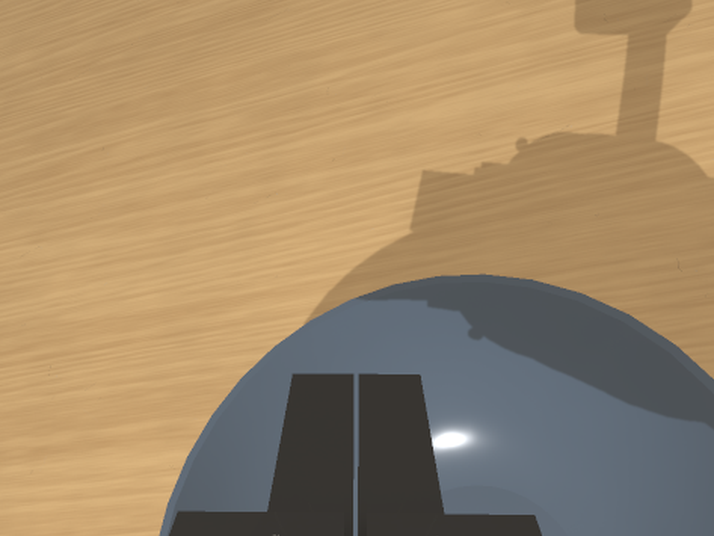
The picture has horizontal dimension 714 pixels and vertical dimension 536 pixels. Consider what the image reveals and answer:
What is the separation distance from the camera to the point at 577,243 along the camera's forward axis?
0.311 meters

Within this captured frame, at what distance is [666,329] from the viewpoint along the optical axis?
0.915 feet

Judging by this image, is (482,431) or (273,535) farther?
(482,431)

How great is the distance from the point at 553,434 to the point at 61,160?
360mm

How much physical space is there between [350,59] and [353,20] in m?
0.035

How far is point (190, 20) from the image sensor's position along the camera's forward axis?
50.0cm

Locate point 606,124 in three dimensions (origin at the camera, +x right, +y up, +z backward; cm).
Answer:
(11.8, 6.8, -34.0)

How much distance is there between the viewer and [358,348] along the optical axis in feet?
0.854

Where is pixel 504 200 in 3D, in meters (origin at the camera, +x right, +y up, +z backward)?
(0.069, 0.032, -0.335)

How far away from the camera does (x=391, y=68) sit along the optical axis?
1.338ft

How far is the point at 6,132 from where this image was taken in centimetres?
50.2

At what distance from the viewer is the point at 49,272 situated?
411 millimetres

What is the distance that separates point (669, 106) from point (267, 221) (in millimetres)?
203

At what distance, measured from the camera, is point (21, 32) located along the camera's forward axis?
57.0 cm

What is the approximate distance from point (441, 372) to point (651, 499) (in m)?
0.081

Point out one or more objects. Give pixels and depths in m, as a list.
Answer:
- bowl (559, 447): 0.255 m

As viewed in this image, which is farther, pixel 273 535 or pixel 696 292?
pixel 696 292
